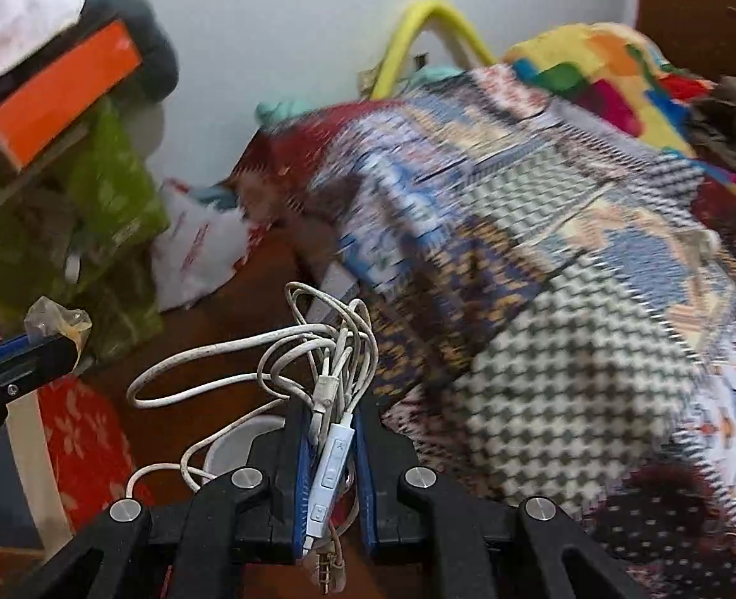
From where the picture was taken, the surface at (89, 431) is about 21.9 in away.
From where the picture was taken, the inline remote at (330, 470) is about 3.6 in away.
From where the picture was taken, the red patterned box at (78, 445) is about 19.1 in away.
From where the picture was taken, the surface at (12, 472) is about 13.7 in away.
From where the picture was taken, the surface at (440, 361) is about 15.9 in away.
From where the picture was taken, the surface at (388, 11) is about 41.1 in away.
